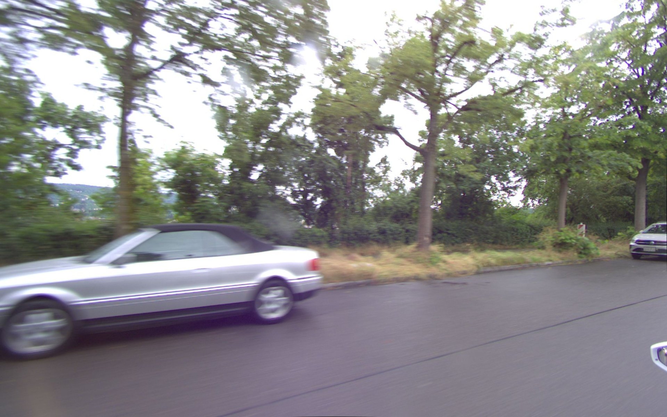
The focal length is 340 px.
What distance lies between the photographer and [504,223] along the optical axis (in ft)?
58.1

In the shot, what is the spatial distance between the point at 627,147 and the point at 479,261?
12256mm

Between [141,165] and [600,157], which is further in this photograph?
[600,157]

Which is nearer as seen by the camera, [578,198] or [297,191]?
[297,191]

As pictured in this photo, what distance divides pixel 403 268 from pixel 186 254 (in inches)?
230

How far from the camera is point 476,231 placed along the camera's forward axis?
55.0 feet

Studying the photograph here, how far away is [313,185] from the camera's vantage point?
1774 centimetres

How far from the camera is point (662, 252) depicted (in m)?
13.2

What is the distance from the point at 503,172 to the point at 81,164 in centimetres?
1975

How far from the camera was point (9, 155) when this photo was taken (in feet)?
29.4

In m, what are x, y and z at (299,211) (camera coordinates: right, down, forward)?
(-1.92, 0.02, 17.88)

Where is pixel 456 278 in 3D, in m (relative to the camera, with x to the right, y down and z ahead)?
(3.16, 1.71, 8.99)

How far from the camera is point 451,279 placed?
8.10 m

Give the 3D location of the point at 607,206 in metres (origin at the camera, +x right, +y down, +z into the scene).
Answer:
(20.02, -0.29, 25.24)

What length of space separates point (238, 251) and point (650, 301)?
23.0ft

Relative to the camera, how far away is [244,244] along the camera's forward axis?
15.7 feet

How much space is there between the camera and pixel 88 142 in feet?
56.9

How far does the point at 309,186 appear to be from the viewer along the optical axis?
17.6m

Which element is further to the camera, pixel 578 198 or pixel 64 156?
pixel 578 198

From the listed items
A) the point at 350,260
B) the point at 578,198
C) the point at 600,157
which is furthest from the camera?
the point at 578,198

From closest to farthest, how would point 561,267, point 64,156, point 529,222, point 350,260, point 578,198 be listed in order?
point 350,260, point 561,267, point 64,156, point 529,222, point 578,198

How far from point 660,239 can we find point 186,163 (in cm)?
1803

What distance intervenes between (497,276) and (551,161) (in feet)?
27.0
